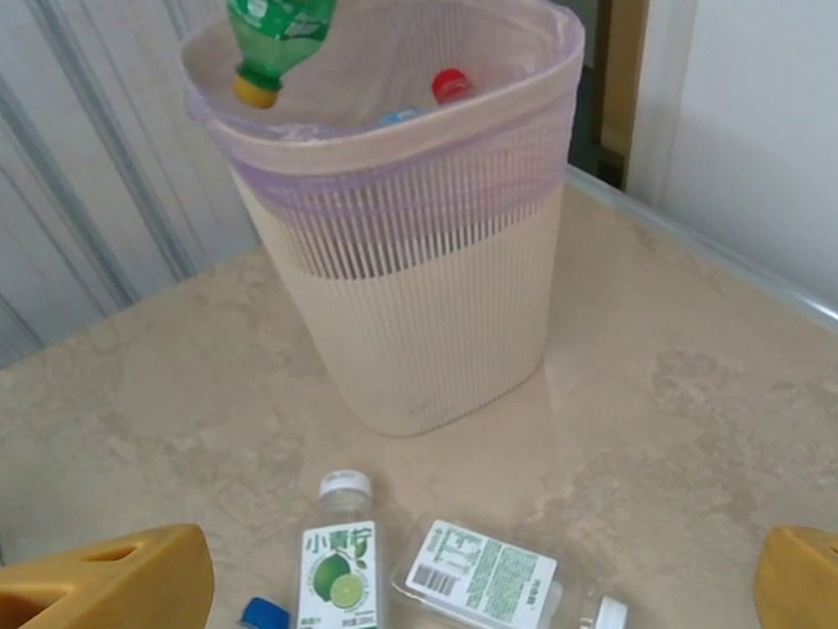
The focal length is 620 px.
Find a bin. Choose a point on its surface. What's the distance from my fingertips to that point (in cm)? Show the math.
Where the fingertips would meet: at (482, 553), depth ≈ 9.4 cm
Bin: at (405, 321), depth ≈ 44.3 cm
Forward = object depth - fingertip depth = 44.3 - 9.4 = 34.9 cm
Right of the fingertips ≈ -5.2 cm
Down from the fingertips ≈ -4.2 cm
Straight-line distance = sqrt(forward^2 + right^2 + down^2) = sqrt(34.9^2 + (-5.2)^2 + (-4.2)^2) = 35.5 cm
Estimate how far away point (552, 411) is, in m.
0.559
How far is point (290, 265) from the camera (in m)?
0.411
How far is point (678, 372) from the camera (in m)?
0.580
